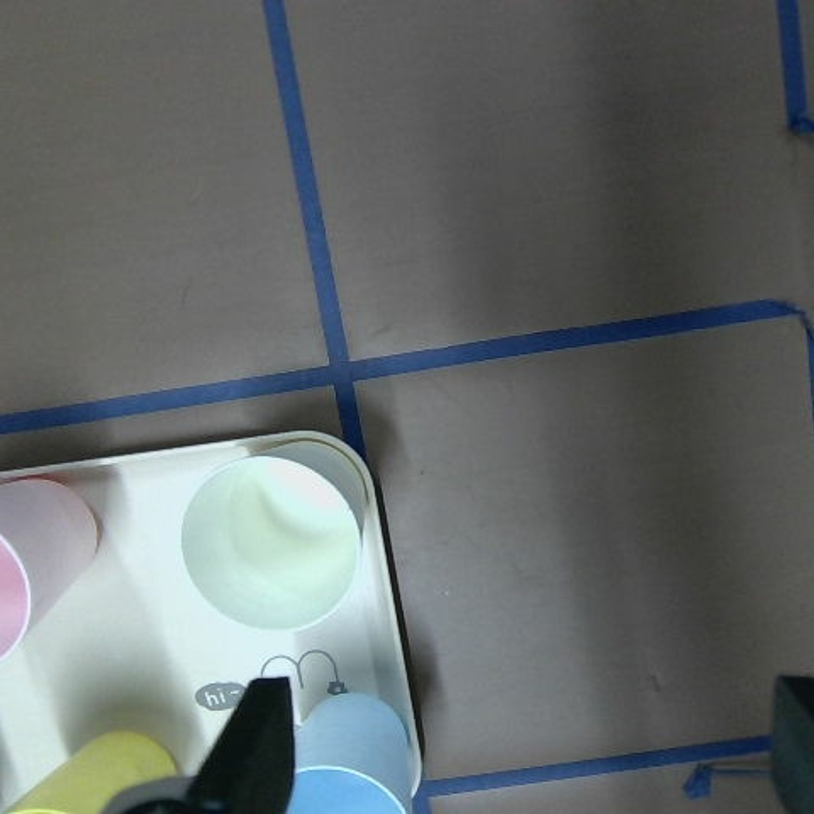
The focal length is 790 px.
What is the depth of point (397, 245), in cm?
38.7
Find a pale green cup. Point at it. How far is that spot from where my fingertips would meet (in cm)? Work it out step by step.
Where the fingertips would meet: at (540, 692), depth ≈ 16.0 cm
Pale green cup: at (268, 540), depth ≈ 40.3 cm
Forward = object depth - fingertip depth = 40.3 - 16.0 = 24.3 cm
Right of the fingertips ≈ -12.0 cm
Down from the fingertips ≈ 0.9 cm
Straight-line distance = sqrt(forward^2 + right^2 + down^2) = sqrt(24.3^2 + (-12.0)^2 + 0.9^2) = 27.1 cm
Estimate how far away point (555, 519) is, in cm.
41.2
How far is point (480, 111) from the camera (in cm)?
37.6
